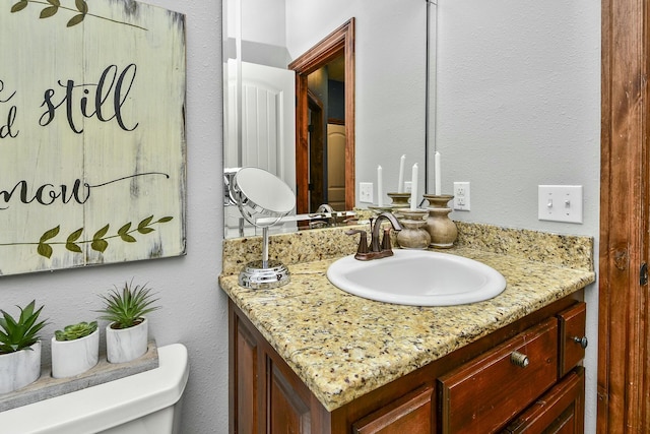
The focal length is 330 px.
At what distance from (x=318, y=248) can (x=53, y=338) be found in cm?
68

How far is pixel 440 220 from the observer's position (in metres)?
1.26

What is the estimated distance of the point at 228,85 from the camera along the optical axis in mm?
893

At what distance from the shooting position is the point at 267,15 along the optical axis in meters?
0.99

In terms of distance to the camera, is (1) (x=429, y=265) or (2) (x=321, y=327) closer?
(2) (x=321, y=327)

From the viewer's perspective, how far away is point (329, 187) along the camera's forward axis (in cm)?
119

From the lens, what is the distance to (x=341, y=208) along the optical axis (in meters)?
1.21

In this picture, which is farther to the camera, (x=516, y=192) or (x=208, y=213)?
(x=516, y=192)

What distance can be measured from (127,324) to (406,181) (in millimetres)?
1111

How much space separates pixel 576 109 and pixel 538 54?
0.22 metres

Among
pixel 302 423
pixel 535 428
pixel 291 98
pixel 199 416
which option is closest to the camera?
pixel 302 423

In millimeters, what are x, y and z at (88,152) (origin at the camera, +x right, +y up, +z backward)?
(-519, 141, -716)

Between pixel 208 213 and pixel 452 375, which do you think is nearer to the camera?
pixel 452 375

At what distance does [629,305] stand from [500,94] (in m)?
0.75

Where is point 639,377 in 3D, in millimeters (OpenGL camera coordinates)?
(843, -431, -874)

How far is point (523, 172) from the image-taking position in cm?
109

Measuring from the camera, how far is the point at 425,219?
1.29m

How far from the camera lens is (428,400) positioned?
1.84ft

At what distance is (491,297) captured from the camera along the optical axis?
2.34 feet

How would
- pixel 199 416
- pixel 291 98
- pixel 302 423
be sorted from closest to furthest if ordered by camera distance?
pixel 302 423 → pixel 199 416 → pixel 291 98

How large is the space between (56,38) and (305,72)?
2.19ft

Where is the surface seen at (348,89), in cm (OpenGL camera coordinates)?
(9, 50, -128)

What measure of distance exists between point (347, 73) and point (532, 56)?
2.04ft
